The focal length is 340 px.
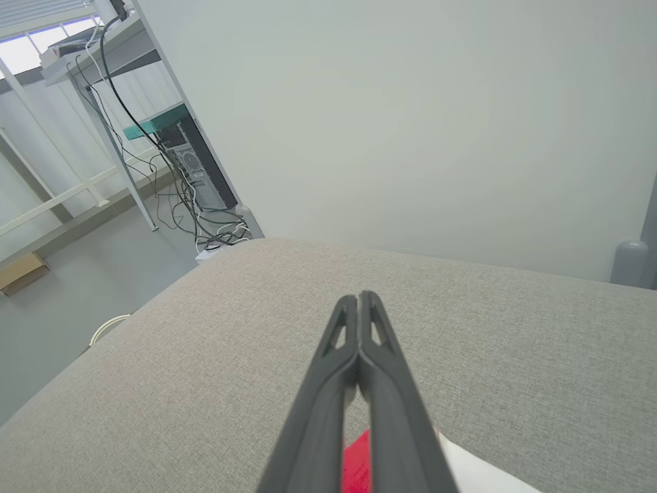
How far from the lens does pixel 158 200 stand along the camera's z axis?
1.712 m

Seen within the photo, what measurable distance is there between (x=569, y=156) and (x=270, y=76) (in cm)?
52.2

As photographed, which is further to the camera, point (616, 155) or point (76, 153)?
point (76, 153)

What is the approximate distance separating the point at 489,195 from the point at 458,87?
0.580ft

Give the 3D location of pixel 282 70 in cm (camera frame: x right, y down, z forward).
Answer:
(-8.3, -32.3, 61.6)

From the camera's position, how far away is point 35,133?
1544 mm

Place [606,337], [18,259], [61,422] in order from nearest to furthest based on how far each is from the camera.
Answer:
1. [606,337]
2. [61,422]
3. [18,259]

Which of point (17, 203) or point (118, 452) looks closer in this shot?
point (118, 452)

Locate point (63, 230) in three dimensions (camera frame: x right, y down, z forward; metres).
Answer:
(-1.238, -0.075, 1.621)

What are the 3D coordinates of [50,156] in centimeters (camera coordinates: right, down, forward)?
(-128.9, -41.8, 159.7)

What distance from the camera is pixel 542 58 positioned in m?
0.385

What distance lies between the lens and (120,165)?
1.310 metres

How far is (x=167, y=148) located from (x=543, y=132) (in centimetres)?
124.3

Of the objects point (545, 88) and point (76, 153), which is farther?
point (76, 153)

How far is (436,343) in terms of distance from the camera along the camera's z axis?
0.988 ft

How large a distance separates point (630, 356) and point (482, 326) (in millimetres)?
111

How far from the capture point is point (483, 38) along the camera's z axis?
1.355ft

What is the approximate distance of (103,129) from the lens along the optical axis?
1.235 metres

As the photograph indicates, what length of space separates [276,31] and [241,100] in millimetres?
174

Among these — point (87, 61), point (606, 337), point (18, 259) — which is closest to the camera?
point (606, 337)

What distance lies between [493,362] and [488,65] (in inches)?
15.08

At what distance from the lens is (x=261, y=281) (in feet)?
1.564

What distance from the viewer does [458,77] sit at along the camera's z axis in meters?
0.461
